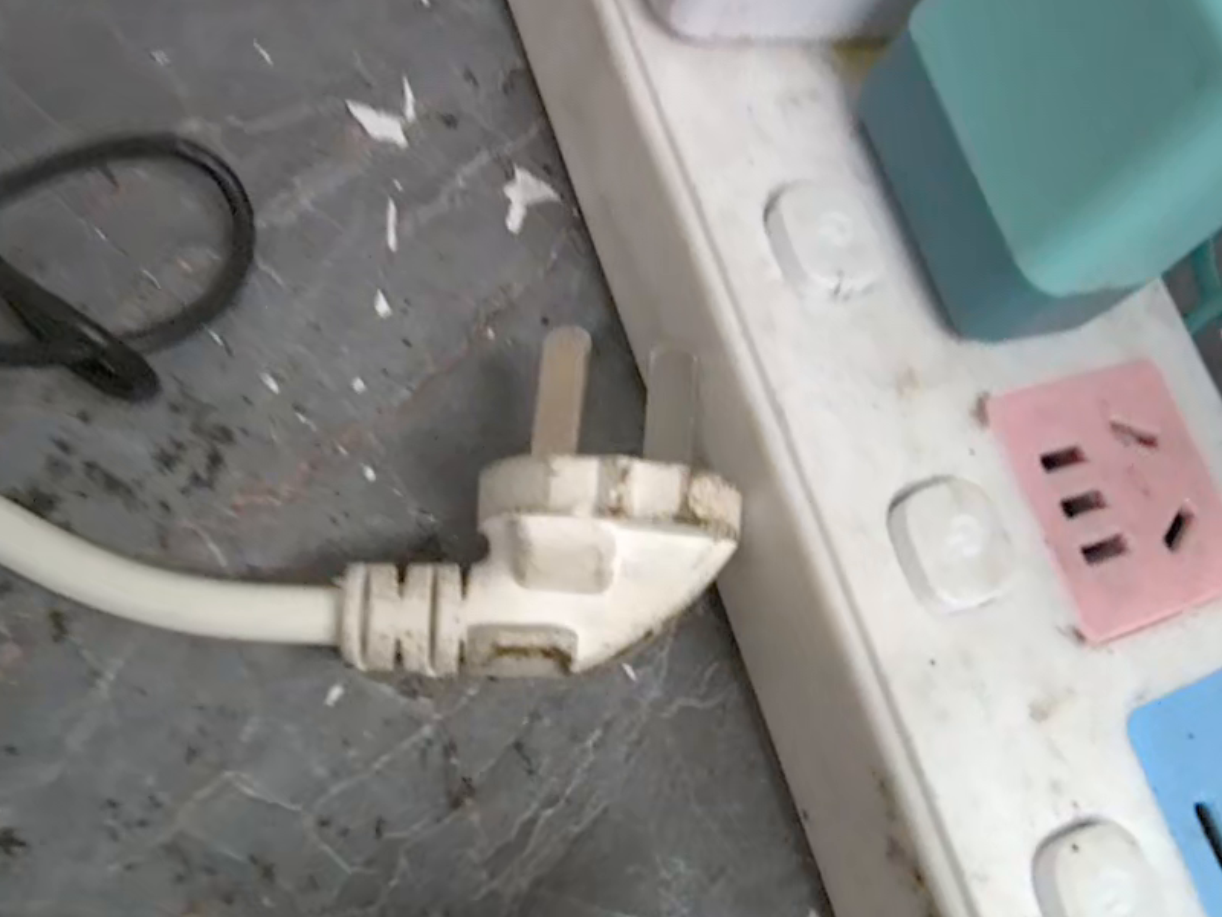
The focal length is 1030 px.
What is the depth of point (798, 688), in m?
0.14
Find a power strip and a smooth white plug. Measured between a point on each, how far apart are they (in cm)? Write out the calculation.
Power strip: at (1131, 852), depth ≈ 12.2 cm
Smooth white plug: at (611, 534), depth ≈ 12.1 cm
Offset across the image ≈ 7.1 cm
Depth offset = 12.2 - 12.1 = 0.1 cm
Straight-line distance = sqrt(offset across the image^2 + depth offset^2) = sqrt(7.1^2 + 0.1^2) = 7.1 cm
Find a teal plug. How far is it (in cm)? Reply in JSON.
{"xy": [1140, 49], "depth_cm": 10.9}
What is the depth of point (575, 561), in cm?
12.1
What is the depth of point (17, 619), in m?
0.12
